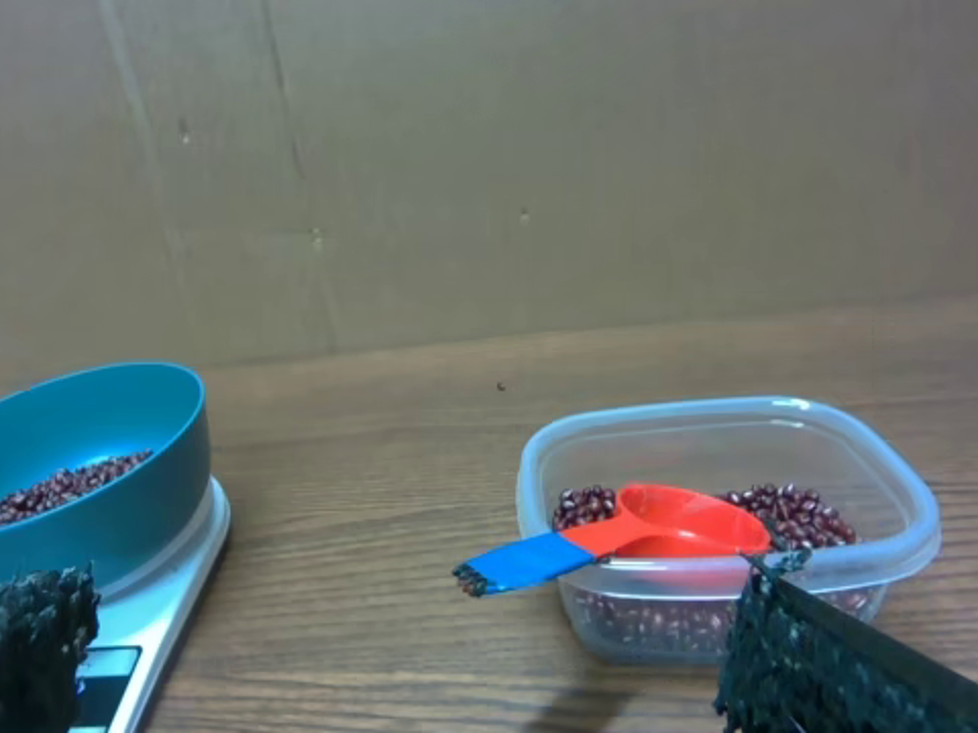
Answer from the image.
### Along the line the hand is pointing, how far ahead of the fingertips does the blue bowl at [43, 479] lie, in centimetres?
27.2

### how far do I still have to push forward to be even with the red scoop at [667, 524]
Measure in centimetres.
15.6

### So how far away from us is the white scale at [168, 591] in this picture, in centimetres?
34.7

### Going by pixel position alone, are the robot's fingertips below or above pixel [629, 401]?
below

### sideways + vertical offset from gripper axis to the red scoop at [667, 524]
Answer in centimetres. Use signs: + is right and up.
(10.6, -10.7)

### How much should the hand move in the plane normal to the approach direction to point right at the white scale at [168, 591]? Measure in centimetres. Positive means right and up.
(-13.2, -18.2)

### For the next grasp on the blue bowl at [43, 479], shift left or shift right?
left

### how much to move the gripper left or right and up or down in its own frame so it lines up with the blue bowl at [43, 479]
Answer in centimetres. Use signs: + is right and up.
(-23.6, -16.7)

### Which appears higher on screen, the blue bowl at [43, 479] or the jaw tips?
the blue bowl at [43, 479]

